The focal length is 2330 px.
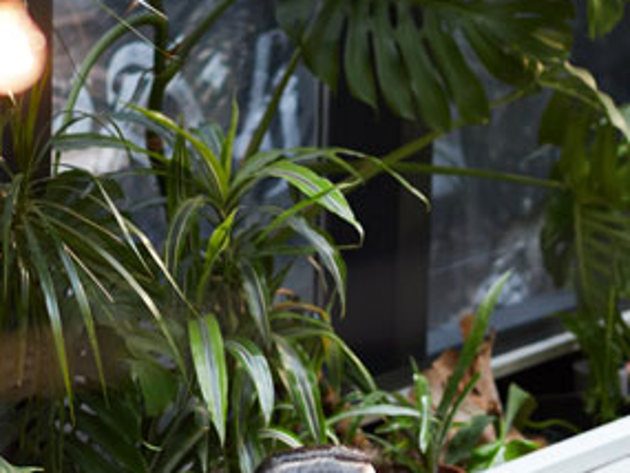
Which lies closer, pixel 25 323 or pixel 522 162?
pixel 25 323

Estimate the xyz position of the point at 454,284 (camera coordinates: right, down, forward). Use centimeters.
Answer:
(39, 13, 647)

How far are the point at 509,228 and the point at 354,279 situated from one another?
79cm

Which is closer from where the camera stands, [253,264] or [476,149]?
[253,264]

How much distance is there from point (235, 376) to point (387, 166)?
0.95 m

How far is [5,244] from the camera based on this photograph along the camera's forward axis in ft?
14.3

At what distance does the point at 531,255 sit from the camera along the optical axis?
6.72m

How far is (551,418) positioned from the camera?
21.1 ft

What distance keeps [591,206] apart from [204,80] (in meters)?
1.15

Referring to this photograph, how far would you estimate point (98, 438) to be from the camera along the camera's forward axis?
15.7ft

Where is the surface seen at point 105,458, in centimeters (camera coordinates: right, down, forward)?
(-43, 45, 474)

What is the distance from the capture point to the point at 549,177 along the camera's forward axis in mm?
6349

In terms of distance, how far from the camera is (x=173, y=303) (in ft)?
15.6

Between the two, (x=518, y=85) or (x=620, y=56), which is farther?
(x=620, y=56)

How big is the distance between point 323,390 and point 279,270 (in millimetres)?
451

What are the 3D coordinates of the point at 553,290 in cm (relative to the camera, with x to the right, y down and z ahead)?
(70, 16, 682)

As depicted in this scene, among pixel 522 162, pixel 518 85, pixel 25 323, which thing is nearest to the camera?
pixel 25 323

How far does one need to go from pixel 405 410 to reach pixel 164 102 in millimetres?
937

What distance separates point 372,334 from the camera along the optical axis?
20.0 feet

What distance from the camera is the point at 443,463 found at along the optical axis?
5573 millimetres

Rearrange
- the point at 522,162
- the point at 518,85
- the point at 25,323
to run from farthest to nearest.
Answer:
the point at 522,162, the point at 518,85, the point at 25,323

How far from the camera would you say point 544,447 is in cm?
565

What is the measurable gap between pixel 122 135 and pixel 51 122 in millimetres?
157
